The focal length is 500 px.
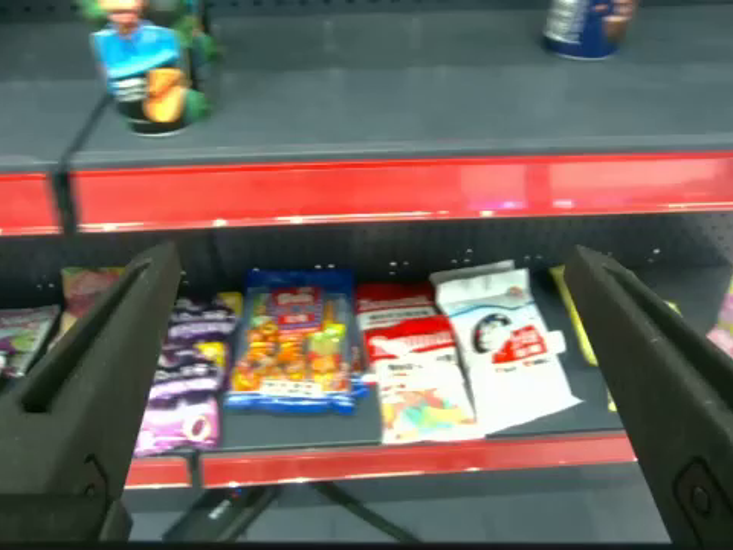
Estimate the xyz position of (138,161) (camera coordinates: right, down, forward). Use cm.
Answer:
(-14.8, -7.4, 31.8)

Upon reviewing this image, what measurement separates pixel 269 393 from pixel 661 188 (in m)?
0.477

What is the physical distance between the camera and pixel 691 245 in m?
0.856

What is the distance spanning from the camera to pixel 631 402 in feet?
0.351

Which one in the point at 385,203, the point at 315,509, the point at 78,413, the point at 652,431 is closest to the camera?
the point at 78,413

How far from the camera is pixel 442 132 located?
0.353m

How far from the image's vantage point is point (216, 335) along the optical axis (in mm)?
708

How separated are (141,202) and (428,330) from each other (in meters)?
0.461

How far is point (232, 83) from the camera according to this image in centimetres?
41.3

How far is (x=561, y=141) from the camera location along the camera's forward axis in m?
0.347

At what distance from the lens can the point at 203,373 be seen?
664 millimetres

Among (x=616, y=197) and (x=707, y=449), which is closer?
(x=707, y=449)

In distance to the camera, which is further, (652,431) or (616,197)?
(616,197)

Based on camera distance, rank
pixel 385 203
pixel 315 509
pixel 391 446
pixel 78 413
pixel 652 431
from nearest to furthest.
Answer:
pixel 78 413, pixel 652 431, pixel 385 203, pixel 391 446, pixel 315 509

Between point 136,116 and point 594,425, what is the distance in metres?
0.639

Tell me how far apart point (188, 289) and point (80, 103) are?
0.443m

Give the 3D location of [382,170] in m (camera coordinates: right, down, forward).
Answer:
(0.010, -0.068, 0.329)

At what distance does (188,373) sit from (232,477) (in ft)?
0.489

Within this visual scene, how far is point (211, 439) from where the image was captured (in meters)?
0.605

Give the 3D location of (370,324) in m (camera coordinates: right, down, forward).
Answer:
(0.005, 0.071, 0.721)

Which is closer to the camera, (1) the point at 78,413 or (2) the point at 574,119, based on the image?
(1) the point at 78,413

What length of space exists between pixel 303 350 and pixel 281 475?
0.161 meters

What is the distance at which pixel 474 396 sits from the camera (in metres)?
0.666
